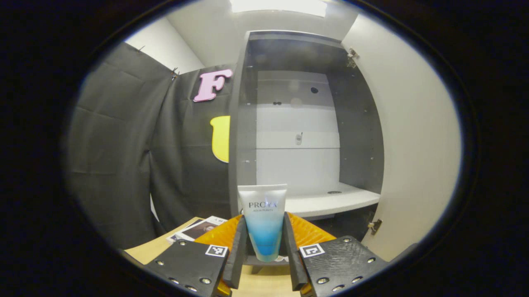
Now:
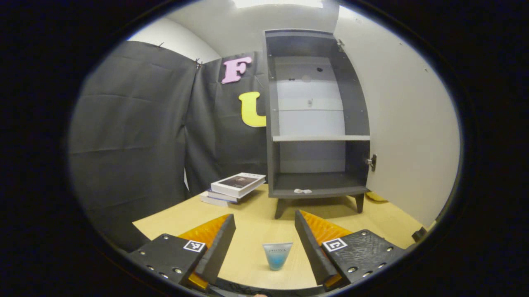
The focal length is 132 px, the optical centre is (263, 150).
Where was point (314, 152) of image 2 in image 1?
hidden
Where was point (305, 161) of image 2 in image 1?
hidden
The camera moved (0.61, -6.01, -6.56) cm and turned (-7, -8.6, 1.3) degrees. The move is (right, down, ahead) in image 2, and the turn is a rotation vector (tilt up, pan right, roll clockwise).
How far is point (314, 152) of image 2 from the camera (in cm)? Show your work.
Same point in image 1: hidden, so can't triangulate
Depth ≈ 67.6 cm
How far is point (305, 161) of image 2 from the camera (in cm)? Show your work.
Same point in image 1: hidden, so can't triangulate
Depth ≈ 68.8 cm
